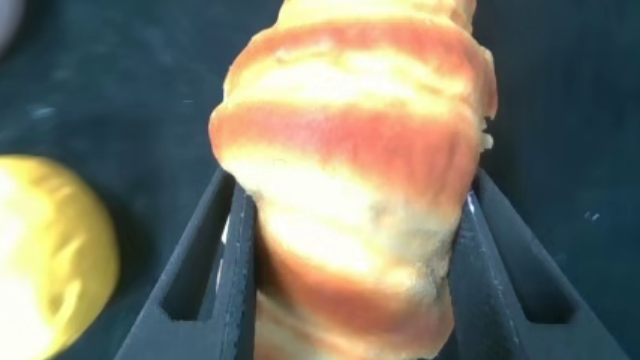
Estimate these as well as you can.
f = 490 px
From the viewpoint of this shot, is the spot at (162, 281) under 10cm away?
yep
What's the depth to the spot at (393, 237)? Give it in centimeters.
9.0cm or so.
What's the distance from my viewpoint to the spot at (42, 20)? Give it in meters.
Roughly 0.176m.
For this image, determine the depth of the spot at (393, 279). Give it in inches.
The spot at (393, 279) sits about 3.6in away.
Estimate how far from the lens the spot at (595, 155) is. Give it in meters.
I'd say 0.168m.
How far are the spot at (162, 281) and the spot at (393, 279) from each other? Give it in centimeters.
They're about 4.2cm apart.
